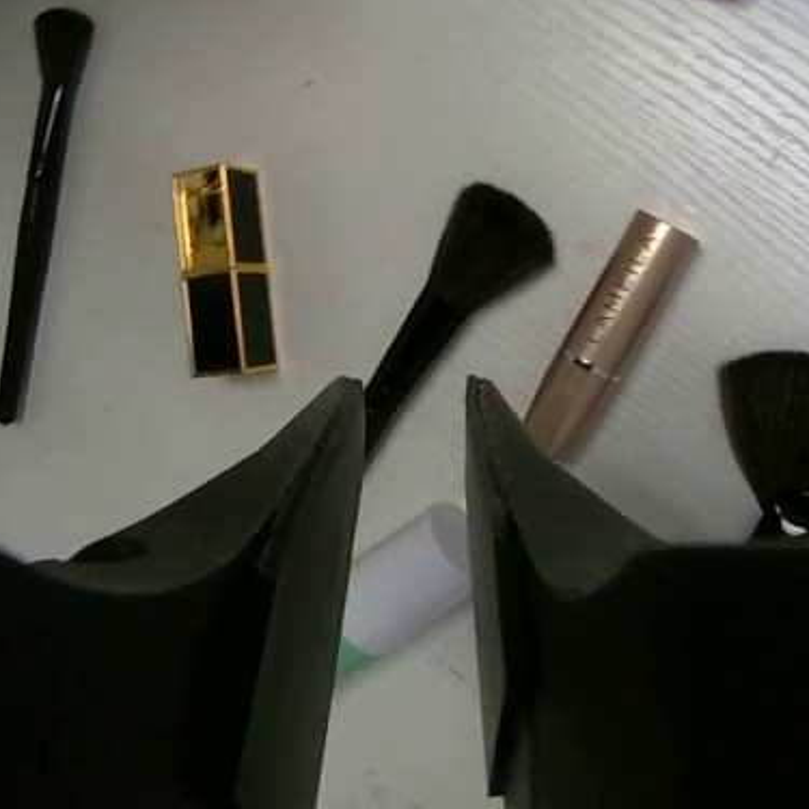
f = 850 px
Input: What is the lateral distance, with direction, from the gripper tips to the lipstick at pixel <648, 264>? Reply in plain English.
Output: 64mm right.
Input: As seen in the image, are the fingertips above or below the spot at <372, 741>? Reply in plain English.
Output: The fingertips appear above the spot at <372, 741> in the image.
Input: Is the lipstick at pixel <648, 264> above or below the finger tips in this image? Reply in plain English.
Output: In the image, the lipstick at pixel <648, 264> is above the finger tips.
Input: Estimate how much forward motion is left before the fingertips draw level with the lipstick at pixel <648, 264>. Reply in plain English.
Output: The lipstick at pixel <648, 264>: 83mm.
